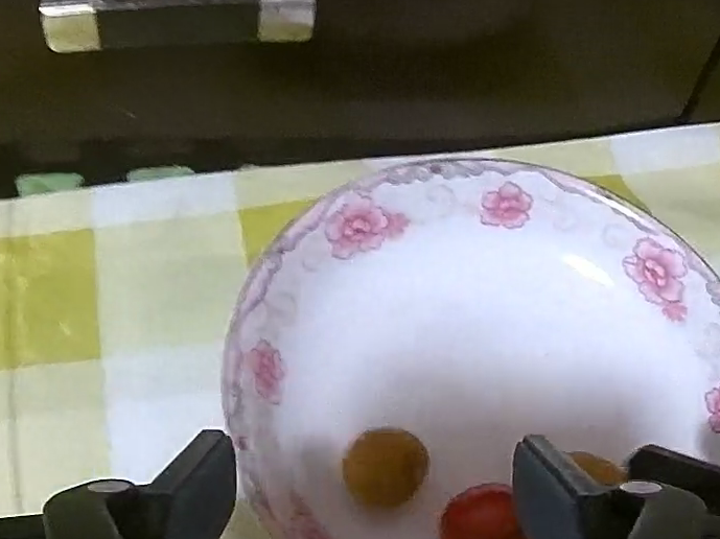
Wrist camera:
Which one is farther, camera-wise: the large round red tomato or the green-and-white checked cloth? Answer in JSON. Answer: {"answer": "green-and-white checked cloth"}
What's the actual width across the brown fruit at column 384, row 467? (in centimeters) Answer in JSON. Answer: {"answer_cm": 2.7}
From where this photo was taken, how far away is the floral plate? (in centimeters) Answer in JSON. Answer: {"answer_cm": 28.3}
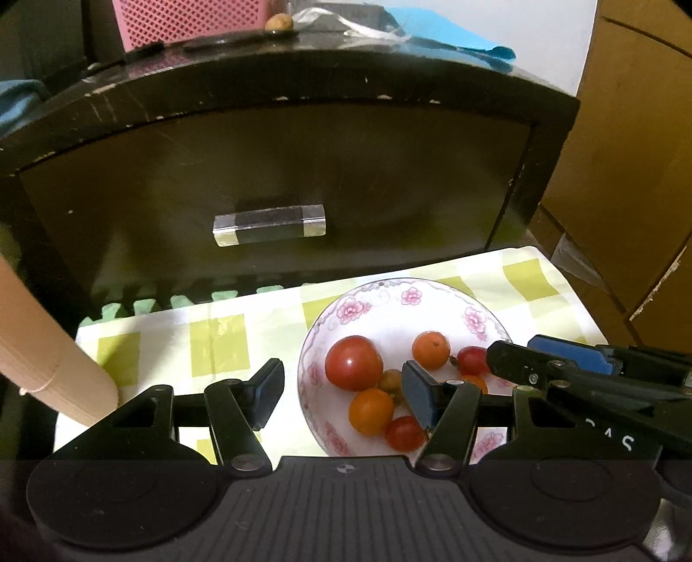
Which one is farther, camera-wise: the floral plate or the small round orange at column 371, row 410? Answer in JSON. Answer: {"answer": "floral plate"}
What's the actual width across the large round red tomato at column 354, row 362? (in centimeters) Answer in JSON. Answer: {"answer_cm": 4.3}
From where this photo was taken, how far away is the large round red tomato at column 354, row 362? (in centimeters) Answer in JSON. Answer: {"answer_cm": 23.1}
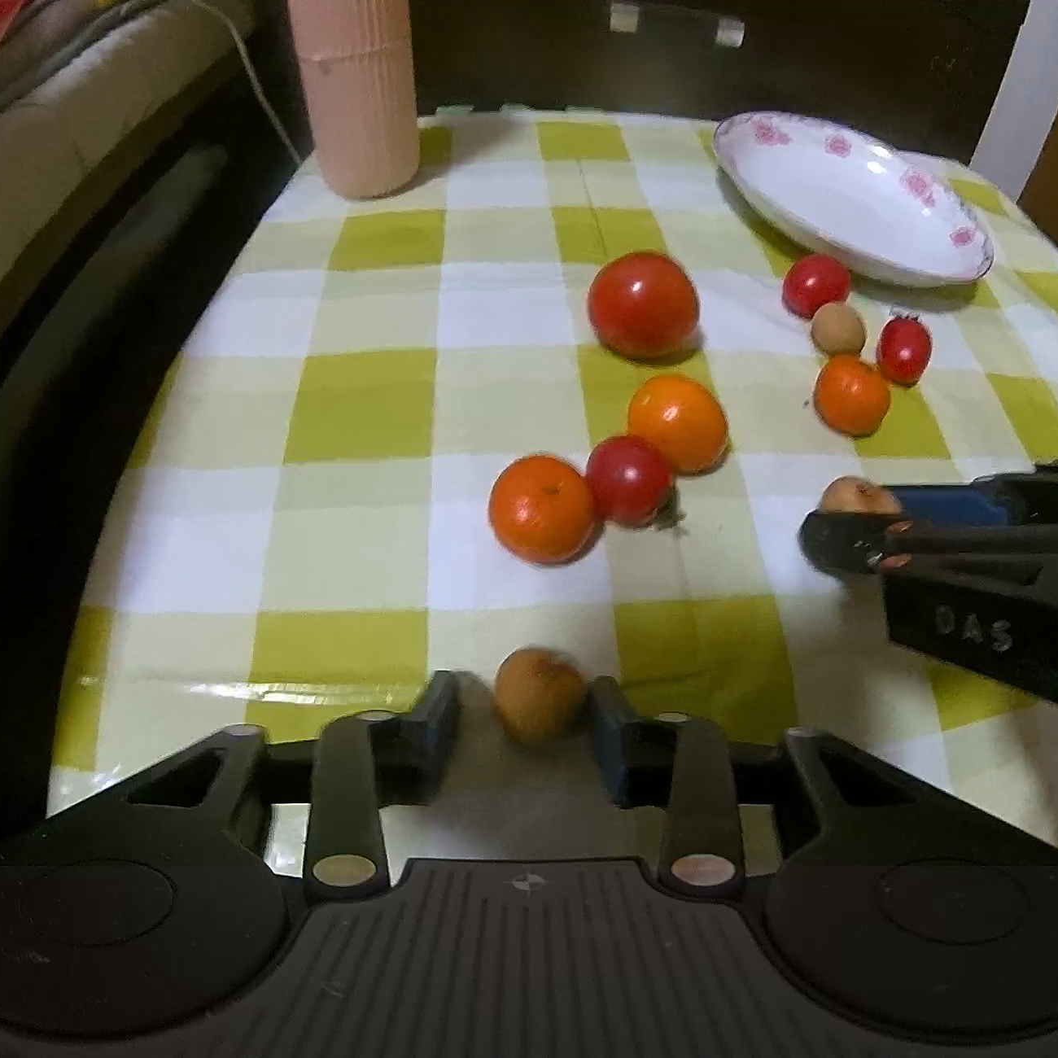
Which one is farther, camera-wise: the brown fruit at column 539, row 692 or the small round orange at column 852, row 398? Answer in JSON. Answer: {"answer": "small round orange"}
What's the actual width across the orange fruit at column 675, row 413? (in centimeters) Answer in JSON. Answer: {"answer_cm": 3.7}
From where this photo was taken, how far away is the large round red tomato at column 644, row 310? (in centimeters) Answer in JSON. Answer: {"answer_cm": 21.2}
